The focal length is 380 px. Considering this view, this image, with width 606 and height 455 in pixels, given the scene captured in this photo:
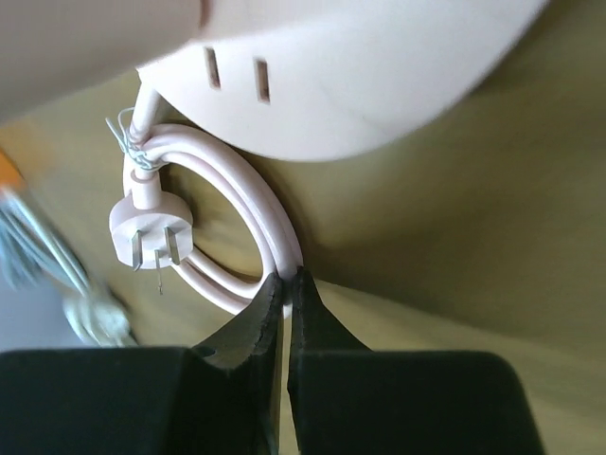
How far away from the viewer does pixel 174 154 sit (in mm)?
140

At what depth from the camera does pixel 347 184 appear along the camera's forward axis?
0.112 m

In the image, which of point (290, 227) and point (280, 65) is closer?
point (280, 65)

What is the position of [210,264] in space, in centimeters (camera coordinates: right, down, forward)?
(-4.9, 1.8, 19.4)

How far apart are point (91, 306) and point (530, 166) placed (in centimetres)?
39.0

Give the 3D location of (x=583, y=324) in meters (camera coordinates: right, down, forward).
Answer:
(0.072, 0.024, 0.095)

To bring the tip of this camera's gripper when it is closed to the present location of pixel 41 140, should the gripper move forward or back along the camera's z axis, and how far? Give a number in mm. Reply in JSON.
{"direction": "forward", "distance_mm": 86}

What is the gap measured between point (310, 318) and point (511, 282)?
0.055 m

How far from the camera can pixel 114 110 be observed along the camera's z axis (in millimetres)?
162

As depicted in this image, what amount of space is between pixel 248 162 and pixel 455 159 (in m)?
0.069

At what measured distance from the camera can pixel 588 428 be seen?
118 mm

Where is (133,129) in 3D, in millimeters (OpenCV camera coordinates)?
(-63, -37, 137)

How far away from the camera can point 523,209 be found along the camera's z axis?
86mm

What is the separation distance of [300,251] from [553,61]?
3.78 inches

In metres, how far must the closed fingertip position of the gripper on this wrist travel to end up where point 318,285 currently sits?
0.014

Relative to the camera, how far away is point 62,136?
8.36 inches

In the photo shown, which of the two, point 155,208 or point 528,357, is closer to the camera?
point 528,357

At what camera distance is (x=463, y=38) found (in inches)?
2.49

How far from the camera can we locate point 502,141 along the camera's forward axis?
79 mm

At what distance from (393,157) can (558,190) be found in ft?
0.123

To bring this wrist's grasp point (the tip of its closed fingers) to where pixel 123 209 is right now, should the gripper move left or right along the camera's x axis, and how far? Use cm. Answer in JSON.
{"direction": "left", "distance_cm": 7.5}

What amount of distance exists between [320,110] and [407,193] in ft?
0.109

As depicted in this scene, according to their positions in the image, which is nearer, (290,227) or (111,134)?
(290,227)

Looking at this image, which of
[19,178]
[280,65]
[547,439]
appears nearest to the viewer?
[280,65]

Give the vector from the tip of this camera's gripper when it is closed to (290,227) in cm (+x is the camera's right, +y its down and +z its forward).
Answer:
(0.0, -2.0, -1.3)

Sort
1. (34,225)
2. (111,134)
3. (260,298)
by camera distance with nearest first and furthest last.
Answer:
(260,298)
(111,134)
(34,225)

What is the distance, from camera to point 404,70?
71 mm
